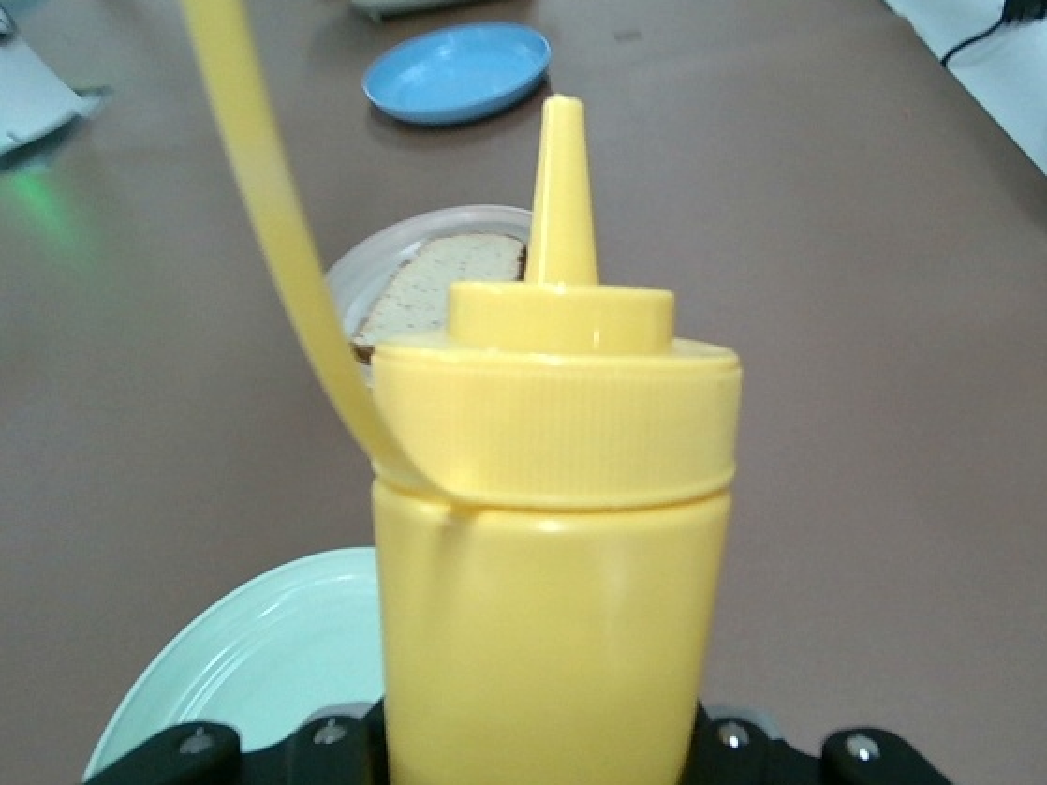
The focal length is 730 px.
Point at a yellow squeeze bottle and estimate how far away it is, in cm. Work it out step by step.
Location: (547, 576)
Edge pixels: (377, 476), (731, 476)
Span in pixels = 731 - 377 = 354 px
True span ≈ 4.7 cm
Distance from the camera = focal length · true span / span in pixels = 730 · 4.7 / 354 = 9.7 cm
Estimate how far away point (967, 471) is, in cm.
39.0
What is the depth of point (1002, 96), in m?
0.642
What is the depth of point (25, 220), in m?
0.704
